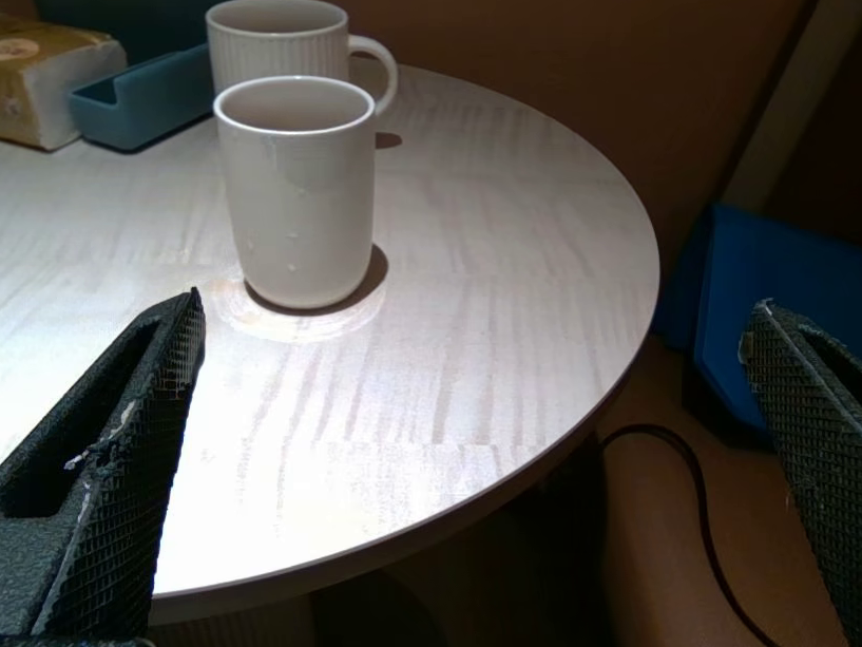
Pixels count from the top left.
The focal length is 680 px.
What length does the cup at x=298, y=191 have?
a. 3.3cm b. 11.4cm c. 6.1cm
b.

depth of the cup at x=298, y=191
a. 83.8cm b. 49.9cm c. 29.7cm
c.

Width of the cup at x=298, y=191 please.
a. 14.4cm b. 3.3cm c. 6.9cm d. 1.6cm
c.

